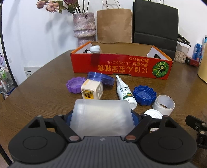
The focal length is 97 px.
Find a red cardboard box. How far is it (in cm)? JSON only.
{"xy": [121, 67], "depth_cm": 27.6}
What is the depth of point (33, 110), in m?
0.179
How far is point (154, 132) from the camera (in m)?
0.060
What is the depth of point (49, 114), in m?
0.175
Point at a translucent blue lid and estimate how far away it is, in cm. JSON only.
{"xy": [103, 78], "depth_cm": 20.4}
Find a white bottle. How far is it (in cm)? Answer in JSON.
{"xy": [125, 92], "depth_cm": 18.5}
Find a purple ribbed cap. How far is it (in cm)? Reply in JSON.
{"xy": [75, 86], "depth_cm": 22.3}
